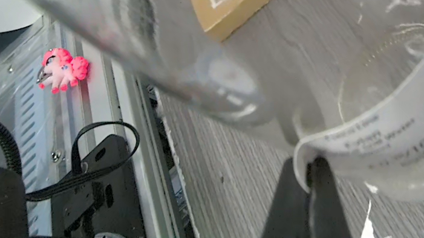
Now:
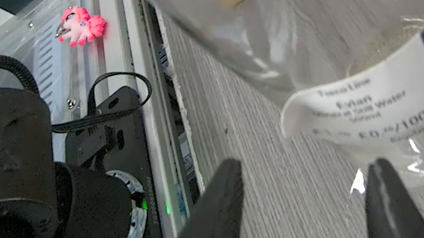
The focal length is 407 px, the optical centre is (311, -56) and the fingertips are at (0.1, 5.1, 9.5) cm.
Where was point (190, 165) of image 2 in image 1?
[187, 216]
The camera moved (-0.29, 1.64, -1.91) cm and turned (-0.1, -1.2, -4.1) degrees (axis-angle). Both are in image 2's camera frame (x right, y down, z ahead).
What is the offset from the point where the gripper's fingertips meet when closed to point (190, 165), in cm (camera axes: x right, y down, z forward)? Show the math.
Same point in image 1: (187, 216)
Lens distortion: small
With the camera's turn undone = (187, 216) rotated by (0.1, 1.2, 4.1) degrees = (177, 204)
Disparity in y = 204 - 165 = 39 px
Pixels from centre = 204 - (-56) = 260 px
Depth = (focal length * move down - pixels from centre * move ahead) / disparity = (407 * 1.64 - 260 * (-1.91)) / 39 = (667.48 - (-496.6)) / 39 = 1164.08 / 39 = 29.8 cm
Right of the camera: about -8.7 cm
Down from the camera: about 15.2 cm
From the fingertips = (right, down, depth) - fingertips = (-8.7, 15.2, 29.8) - (0.1, 5.1, 9.5) = (-8.8, 10.1, 20.3) cm
Between the fingers? no
